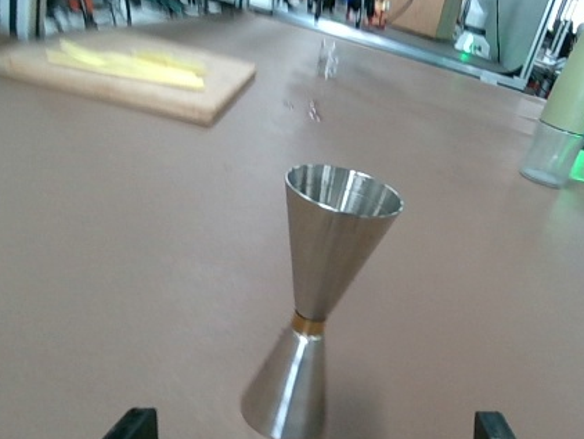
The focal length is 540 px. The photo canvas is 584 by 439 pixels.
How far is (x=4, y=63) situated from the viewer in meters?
0.61

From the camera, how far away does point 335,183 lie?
0.735 feet

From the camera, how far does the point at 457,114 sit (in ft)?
3.58

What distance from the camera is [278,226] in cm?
43.0

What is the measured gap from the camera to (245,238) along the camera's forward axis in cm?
40.0

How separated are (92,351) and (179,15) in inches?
50.46

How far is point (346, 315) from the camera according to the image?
0.34m

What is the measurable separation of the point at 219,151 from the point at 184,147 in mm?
34

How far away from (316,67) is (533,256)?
79.9 centimetres

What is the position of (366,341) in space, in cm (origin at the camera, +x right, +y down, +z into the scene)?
(4.5, 7.3, 31.9)

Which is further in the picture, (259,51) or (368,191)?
(259,51)

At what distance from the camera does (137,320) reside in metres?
0.29

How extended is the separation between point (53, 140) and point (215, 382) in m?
0.31

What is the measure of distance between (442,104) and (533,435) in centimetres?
97.9

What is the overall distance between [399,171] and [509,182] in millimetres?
192

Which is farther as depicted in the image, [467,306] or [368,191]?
[467,306]

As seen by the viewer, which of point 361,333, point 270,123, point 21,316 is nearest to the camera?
point 21,316

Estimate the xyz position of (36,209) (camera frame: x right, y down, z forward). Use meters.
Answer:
(-0.168, -0.006, 0.374)

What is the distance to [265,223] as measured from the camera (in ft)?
1.41

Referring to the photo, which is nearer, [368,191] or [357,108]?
[368,191]

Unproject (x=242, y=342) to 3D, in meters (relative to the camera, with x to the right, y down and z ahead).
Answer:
(-0.026, 0.067, 0.296)

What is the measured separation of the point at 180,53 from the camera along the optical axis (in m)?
0.85

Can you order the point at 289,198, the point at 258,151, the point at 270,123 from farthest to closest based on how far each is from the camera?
the point at 270,123 > the point at 258,151 > the point at 289,198
